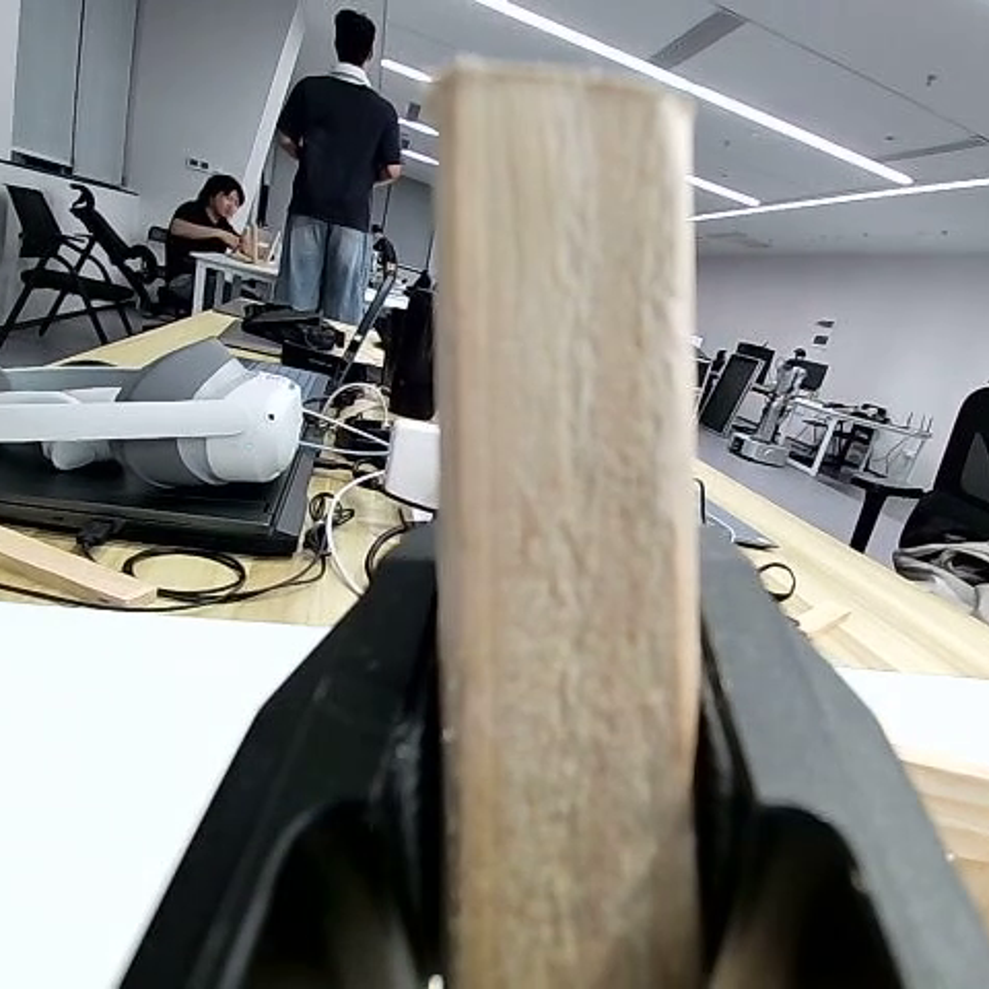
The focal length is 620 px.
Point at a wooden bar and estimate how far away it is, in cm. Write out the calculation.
Location: (567, 555)
Endpoints: (441, 527), (694, 525)
Apparent size = sqrt((694 - 441)^2 + (527 - 525)^2) = 253 px
Real size: about 2.4 cm
Distance = focal length * real size / apparent size = 620 * 2.4 / 253 = 5.9 cm
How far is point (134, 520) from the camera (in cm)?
44.0
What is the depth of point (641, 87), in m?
0.058
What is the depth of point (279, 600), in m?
0.432
